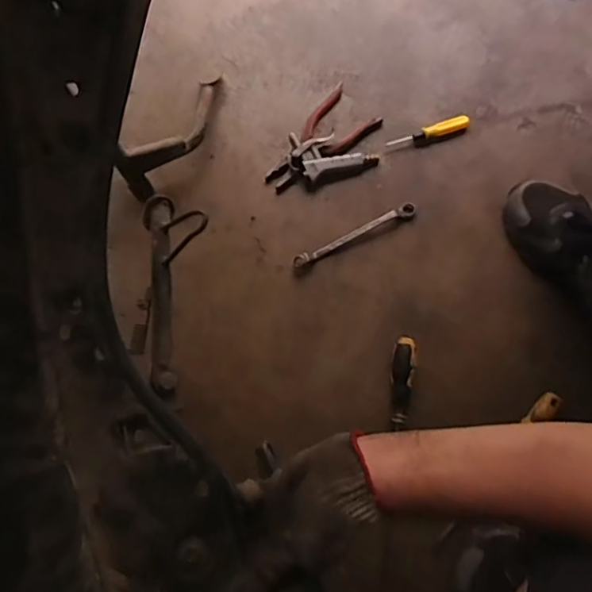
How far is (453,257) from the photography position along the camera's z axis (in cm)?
74.3

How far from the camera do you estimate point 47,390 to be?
14.87 inches

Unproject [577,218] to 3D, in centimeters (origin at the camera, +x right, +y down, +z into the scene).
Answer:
(37.4, -10.3, 68.8)

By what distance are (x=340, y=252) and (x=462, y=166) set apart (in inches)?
9.10

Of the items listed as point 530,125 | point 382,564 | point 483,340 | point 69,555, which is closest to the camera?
point 69,555

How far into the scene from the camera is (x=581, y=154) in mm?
777

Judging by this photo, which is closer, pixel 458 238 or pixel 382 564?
pixel 382 564

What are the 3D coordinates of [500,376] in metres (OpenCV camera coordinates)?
(0.279, 0.110, 0.706)

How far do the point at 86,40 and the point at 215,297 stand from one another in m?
0.434

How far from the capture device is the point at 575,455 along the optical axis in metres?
0.363

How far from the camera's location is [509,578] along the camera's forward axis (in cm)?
61.3

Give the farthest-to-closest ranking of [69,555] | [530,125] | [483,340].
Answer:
[530,125] > [483,340] > [69,555]

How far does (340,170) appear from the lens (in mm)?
771

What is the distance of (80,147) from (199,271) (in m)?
0.390

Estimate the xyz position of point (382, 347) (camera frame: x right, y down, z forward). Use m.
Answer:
(0.119, 0.071, 0.714)

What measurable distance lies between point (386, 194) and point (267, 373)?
0.316 meters

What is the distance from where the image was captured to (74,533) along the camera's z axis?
36.3 cm

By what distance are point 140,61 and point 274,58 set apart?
0.710 feet

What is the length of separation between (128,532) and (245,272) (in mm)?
431

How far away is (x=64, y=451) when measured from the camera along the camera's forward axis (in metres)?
0.379

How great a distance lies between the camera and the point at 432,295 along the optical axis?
0.732 metres

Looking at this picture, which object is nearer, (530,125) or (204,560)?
(204,560)

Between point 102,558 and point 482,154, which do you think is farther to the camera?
point 482,154
